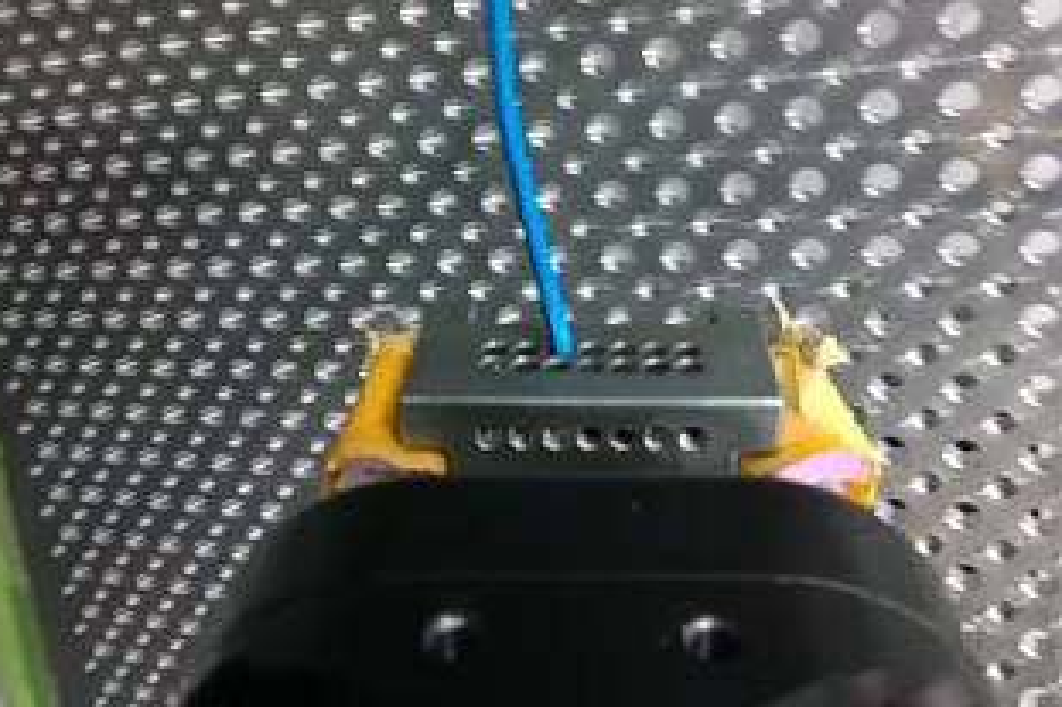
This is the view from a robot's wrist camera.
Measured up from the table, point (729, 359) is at 0.177 m.
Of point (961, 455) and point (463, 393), point (463, 393) is higher.
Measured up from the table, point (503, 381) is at 0.190 m.
